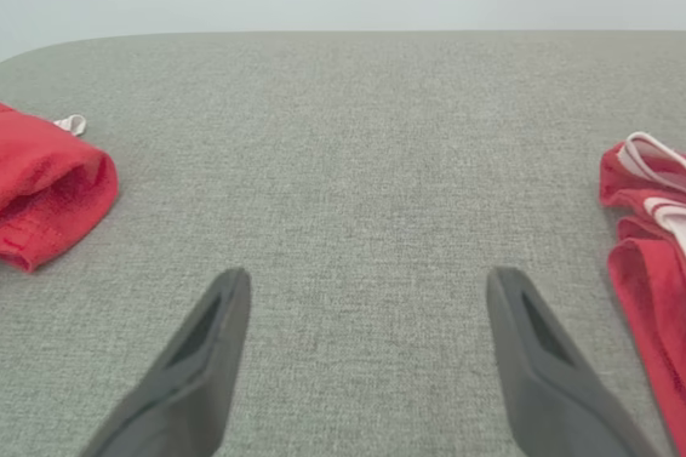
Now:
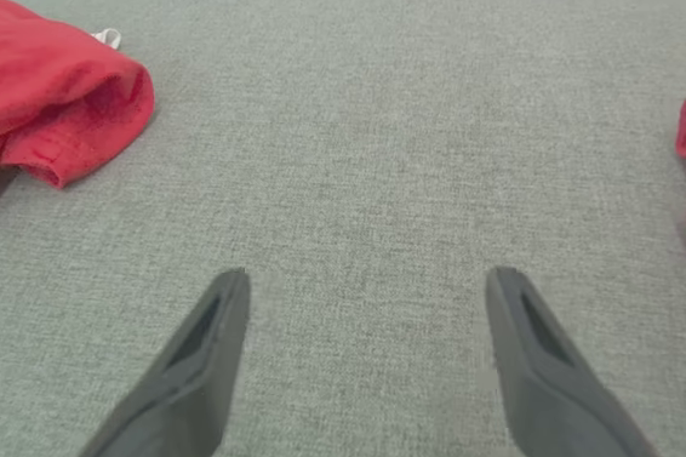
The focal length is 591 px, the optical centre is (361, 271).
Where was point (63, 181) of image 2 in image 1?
[33, 265]
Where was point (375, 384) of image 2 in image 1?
[328, 440]
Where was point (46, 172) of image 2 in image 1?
[17, 258]
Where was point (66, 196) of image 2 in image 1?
[36, 280]
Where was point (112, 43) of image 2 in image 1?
[76, 128]
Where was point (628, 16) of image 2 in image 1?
[556, 74]
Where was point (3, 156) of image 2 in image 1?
out of view
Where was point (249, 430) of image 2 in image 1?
out of view
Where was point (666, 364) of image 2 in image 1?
hidden
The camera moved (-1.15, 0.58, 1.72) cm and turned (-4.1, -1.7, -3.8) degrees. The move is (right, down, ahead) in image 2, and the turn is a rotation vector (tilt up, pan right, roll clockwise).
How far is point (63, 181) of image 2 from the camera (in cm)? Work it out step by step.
Same point in image 1: (33, 265)
Lens distortion: small
Without the rotation = (33, 265) rotated by (4.1, 1.7, 3.8) degrees = (57, 202)
Disparity in y = 202 - 181 = 21 px
Pixels from centre = 202 - 271 = -69 px
Depth = (focal length * move down - pixels from centre * move ahead) / disparity = (591 * 0.58 - (-69) * 1.72) / 21 = (342.78 - (-118.68)) / 21 = 461.46 / 21 = 22.0 cm
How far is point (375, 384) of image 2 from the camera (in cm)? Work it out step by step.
Same point in image 1: (328, 440)
Lens distortion: small
Without the rotation = (328, 440) rotated by (4.1, 1.7, 3.8) degrees = (336, 393)
Disparity in x = 336 - 375 = -39 px
Pixels from centre = 336 - 361 = -25 px
Depth = (focal length * move right - pixels from centre * move ahead) / disparity = (591 * (-1.15) - (-25) * 1.72) / (-39) = (-679.65 - (-43)) / (-39) = -636.65 / (-39) = 16.3 cm
